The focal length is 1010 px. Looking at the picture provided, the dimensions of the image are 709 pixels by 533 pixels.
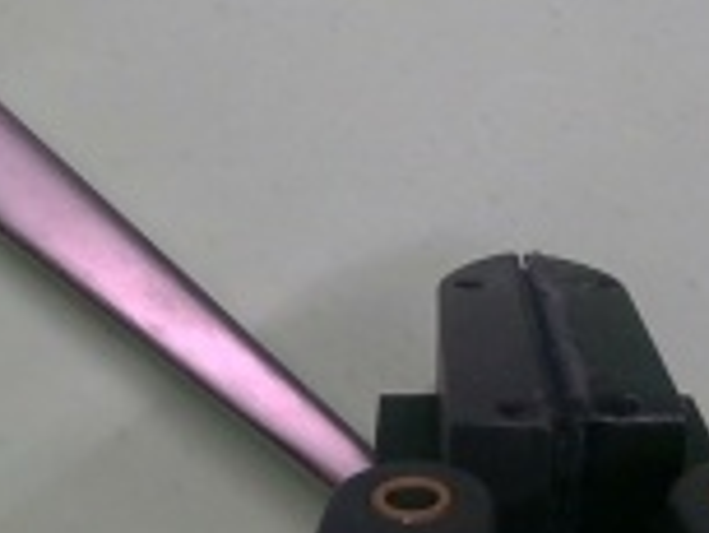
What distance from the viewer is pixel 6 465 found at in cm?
10.1

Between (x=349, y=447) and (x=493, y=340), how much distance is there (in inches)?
1.02

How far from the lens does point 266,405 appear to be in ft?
0.352

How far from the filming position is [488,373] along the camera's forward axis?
0.274 feet

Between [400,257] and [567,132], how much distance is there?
0.030m

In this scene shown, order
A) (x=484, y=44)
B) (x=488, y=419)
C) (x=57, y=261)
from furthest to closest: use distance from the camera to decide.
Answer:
(x=484, y=44)
(x=57, y=261)
(x=488, y=419)

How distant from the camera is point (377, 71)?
129mm

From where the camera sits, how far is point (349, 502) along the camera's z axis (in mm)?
72

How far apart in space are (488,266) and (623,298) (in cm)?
2.4

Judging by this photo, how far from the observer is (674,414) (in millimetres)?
77

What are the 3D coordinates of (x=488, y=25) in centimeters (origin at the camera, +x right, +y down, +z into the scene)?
(1.8, -3.2, 13.5)

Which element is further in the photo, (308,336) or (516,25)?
(516,25)

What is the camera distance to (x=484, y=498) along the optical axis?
0.235ft

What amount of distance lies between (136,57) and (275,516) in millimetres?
57

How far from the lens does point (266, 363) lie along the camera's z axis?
0.109m

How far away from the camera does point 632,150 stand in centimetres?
13.1

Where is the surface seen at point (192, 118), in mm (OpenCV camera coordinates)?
(-19, -17, 121)

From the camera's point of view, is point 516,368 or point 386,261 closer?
point 516,368

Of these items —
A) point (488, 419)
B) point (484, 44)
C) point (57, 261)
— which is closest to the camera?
point (488, 419)

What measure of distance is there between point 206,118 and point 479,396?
56 millimetres

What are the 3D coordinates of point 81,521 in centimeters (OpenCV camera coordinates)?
(-2.7, 2.5, 10.0)

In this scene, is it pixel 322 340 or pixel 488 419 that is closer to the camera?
pixel 488 419
